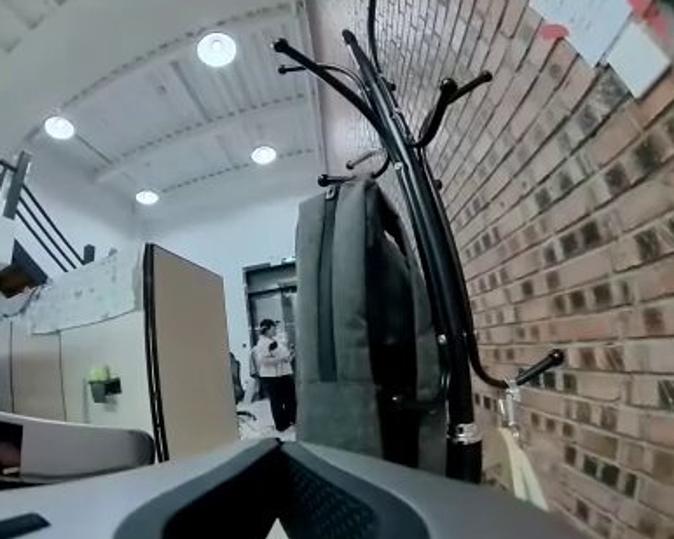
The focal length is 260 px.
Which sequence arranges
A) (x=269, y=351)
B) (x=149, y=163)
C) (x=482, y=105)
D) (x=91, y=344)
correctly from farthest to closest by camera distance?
(x=149, y=163) > (x=269, y=351) > (x=91, y=344) > (x=482, y=105)

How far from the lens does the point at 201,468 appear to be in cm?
6.6

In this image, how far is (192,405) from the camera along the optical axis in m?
1.278

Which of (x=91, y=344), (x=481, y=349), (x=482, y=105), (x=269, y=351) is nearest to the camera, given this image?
(x=482, y=105)

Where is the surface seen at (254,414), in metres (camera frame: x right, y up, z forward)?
(-1.101, -1.992, 3.139)

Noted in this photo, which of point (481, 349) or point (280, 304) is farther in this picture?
point (280, 304)

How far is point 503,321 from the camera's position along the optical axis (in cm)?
75.2

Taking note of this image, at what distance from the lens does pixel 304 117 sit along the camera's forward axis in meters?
4.766

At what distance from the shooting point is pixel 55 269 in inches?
92.65

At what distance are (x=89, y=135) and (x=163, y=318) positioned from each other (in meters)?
4.727

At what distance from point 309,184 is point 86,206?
440.9 cm

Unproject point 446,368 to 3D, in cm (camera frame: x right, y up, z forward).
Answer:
(13.5, -11.5, 29.9)

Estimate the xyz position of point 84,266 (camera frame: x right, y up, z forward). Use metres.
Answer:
(-1.577, 0.084, 1.219)

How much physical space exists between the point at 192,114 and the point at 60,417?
4.843m

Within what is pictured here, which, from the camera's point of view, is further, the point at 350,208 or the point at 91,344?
the point at 91,344

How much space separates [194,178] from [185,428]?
221.57 inches

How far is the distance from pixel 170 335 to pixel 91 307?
1.851 ft

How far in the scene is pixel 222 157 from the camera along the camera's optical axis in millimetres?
5041

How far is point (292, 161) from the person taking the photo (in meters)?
5.620

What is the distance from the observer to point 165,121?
12.485 feet

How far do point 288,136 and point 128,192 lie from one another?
372.0cm

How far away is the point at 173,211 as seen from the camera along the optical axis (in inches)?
204.76
